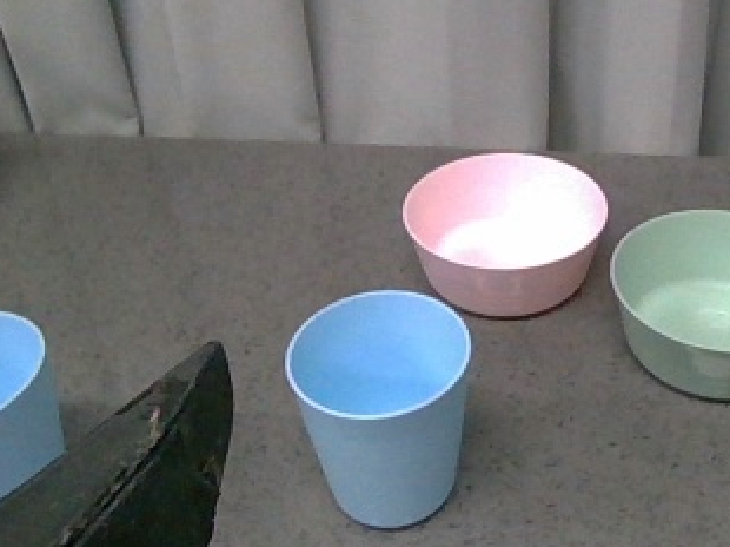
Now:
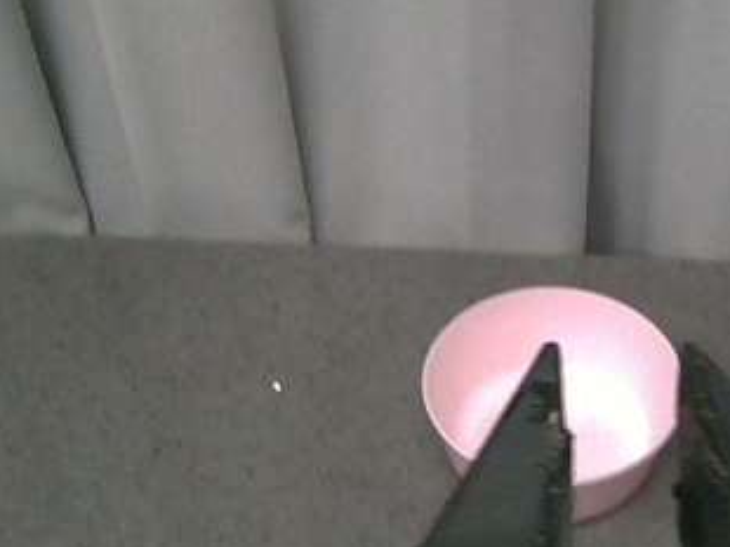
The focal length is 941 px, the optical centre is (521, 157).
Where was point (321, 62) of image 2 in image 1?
out of view
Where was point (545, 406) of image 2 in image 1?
on the gripper
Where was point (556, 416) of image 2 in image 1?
on the gripper
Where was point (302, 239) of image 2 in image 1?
[314, 138]
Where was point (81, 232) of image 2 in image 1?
[133, 133]
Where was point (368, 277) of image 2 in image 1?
[367, 164]
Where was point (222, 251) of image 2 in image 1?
[248, 146]
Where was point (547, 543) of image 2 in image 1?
on the gripper
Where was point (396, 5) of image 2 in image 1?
out of view
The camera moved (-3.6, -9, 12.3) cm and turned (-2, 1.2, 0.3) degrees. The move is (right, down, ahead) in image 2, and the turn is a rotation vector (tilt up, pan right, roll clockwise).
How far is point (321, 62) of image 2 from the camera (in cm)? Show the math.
In image 1: out of view, so can't triangulate
Depth ~ 53.3 cm
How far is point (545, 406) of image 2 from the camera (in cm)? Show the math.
In image 1: it moves with the camera, so can't triangulate
Depth ~ 8.7 cm
